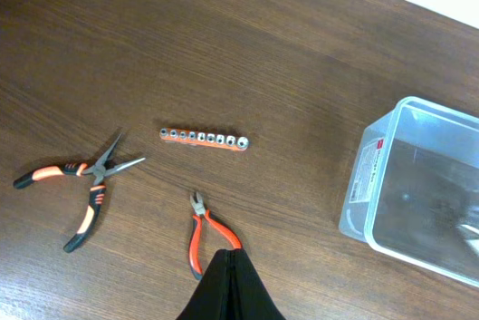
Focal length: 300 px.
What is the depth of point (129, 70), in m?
0.42
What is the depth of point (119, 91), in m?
0.42
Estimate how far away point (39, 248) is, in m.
0.37
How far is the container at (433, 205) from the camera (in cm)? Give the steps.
Physical span: about 21.2 cm
Edges: (425, 267), (476, 118)
Apparent span = sqrt((476 - 425)^2 + (267 - 118)^2) = 157 px
Distance from the camera = focal length * physical span / apparent span = 300 * 21.2 / 157 = 40.5 cm
